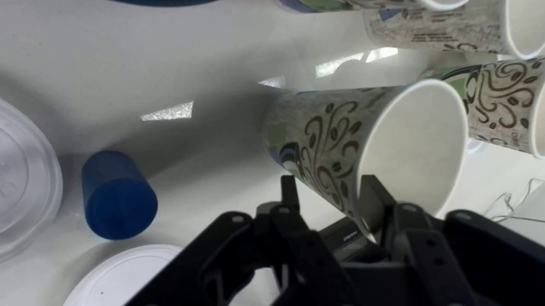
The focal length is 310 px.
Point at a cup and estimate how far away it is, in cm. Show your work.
Pixel: (386, 132)
Endpoints: (284, 167), (464, 149)
Size in pixels = sqrt((464 - 284)^2 + (167 - 149)^2) = 181 px
Actual size: about 10.8 cm
Distance = focal length * actual size / size in pixels = 310 * 10.8 / 181 = 18.5 cm
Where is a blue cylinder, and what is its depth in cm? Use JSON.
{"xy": [120, 198], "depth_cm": 13.6}
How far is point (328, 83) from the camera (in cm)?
26.1
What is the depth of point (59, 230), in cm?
17.9
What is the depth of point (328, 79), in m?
0.26
